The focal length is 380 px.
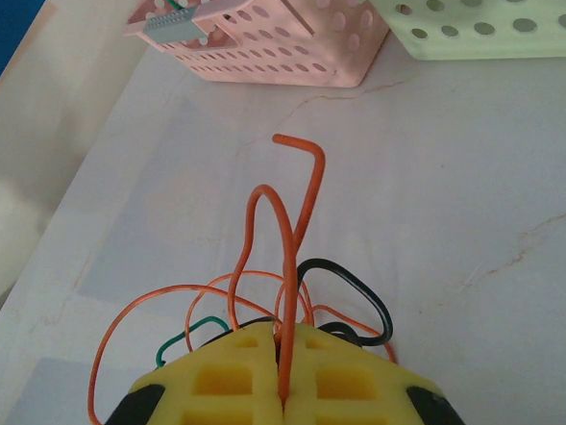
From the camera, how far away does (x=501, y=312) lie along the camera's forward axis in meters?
0.126

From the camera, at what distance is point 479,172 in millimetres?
150

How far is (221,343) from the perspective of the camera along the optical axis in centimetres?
8.0

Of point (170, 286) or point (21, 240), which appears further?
point (21, 240)

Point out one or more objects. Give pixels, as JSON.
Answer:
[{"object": "orange cable", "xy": [306, 214]}]

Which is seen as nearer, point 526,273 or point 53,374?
point 526,273

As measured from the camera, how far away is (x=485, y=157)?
150 millimetres

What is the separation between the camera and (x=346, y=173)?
19.6 centimetres

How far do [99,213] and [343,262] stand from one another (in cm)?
32.9

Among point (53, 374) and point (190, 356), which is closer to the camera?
point (190, 356)

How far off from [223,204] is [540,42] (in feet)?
0.625

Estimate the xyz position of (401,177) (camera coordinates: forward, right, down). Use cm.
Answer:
(17.3, 5.4, -1.6)

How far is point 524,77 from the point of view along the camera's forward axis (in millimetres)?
152

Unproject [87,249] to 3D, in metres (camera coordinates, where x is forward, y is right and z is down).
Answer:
(0.391, -0.204, 0.039)

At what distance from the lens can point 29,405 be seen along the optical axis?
0.335 meters

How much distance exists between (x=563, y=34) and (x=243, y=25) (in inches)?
5.48

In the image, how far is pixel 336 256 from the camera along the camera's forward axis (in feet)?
0.589

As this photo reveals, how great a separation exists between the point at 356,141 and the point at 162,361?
0.176 meters
